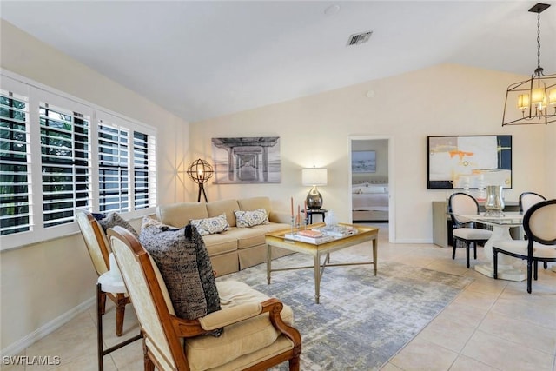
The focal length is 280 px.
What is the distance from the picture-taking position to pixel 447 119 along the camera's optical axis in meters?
5.11

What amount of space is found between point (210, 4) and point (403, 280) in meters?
3.53

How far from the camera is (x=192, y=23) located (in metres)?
2.46

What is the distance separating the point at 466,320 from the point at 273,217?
309 cm

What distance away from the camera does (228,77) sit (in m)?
3.82

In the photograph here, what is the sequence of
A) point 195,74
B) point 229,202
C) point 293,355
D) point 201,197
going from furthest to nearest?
point 201,197 > point 229,202 > point 195,74 > point 293,355

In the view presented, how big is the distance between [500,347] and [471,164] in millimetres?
3871

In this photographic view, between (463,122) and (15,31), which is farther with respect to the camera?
(463,122)

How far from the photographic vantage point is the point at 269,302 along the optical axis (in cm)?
148

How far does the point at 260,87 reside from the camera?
14.5 feet

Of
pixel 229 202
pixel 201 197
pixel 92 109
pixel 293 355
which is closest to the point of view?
pixel 293 355

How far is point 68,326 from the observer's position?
2395mm

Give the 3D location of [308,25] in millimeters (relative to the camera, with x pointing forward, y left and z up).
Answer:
(2969, -332, 1722)

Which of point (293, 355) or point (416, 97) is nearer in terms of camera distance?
point (293, 355)

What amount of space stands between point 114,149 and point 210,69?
1.53 metres

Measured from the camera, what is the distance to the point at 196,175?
211 inches

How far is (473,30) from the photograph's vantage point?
12.6 feet

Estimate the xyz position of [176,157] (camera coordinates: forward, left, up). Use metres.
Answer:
(5.02, 1.84, 0.51)

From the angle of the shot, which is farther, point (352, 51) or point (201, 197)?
point (201, 197)

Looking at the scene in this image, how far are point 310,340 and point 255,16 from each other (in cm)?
286

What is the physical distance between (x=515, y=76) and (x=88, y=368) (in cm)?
713

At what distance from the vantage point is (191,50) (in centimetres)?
293

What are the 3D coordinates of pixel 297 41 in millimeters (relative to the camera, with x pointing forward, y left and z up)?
(3227, -229, 1688)
